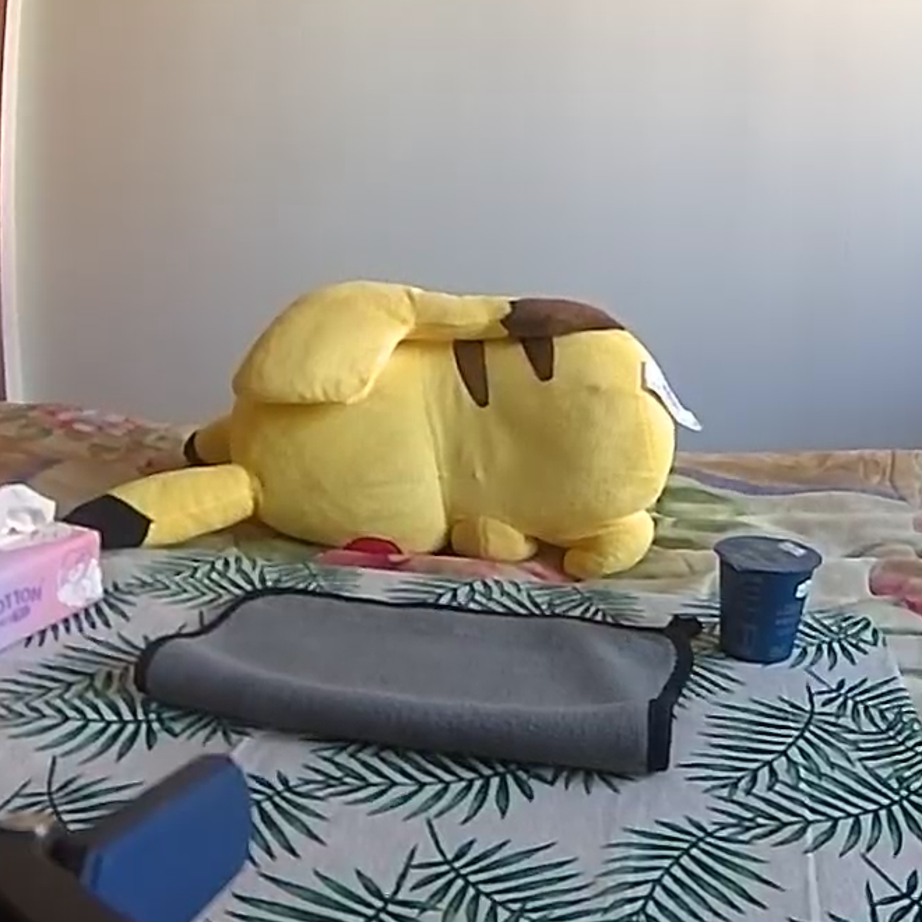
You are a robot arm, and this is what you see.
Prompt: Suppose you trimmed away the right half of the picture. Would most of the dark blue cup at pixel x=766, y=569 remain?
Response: no

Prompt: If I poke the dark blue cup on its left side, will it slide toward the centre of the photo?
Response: no

